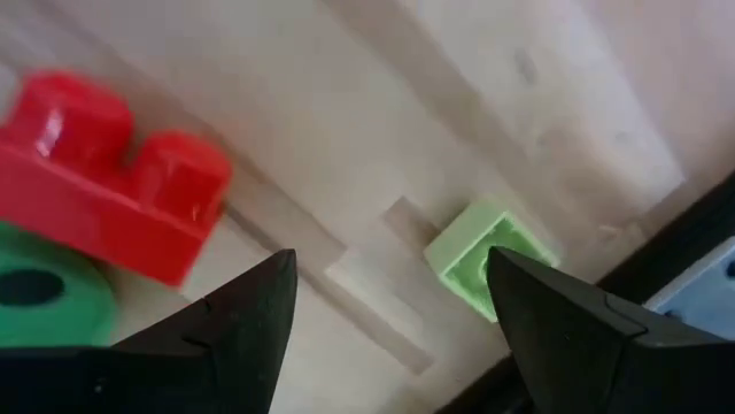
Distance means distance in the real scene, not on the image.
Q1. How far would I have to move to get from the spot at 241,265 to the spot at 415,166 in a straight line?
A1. 7.5 cm

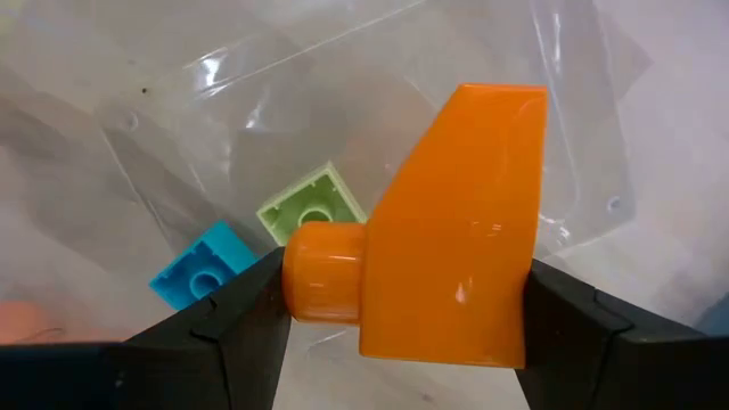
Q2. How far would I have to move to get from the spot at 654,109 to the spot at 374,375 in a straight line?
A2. 18.1 cm

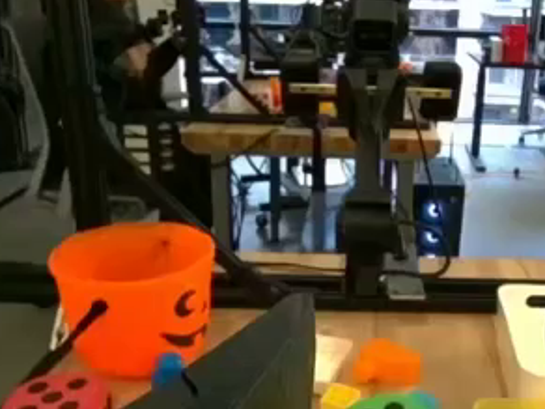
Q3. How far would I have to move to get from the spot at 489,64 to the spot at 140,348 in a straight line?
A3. 441.7 cm

